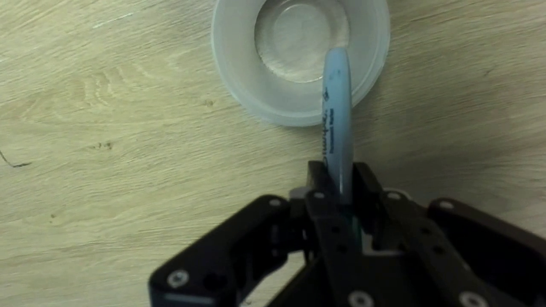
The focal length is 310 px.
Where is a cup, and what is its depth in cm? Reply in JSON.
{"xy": [274, 36], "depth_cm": 27.1}
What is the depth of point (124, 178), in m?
0.35
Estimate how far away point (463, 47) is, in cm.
26.0
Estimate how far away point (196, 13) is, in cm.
26.8
